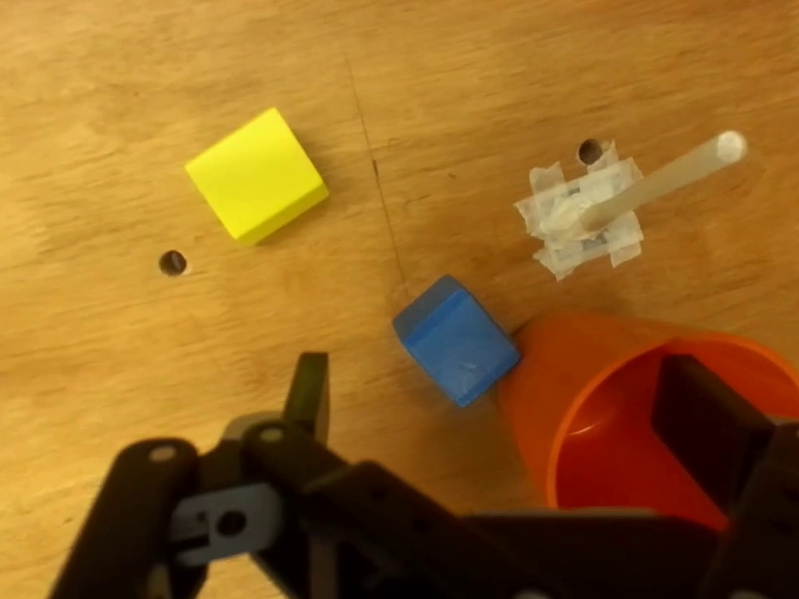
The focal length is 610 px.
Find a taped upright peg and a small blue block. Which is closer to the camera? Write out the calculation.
Taped upright peg: at (656, 187), depth ≈ 16.7 cm
Small blue block: at (460, 341), depth ≈ 20.5 cm
Depths: 16.7 < 20.5
Closer: taped upright peg
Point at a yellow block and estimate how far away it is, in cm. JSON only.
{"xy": [256, 178], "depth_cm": 19.0}
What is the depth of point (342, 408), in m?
0.238
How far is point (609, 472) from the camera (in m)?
0.223
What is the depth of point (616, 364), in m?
0.158
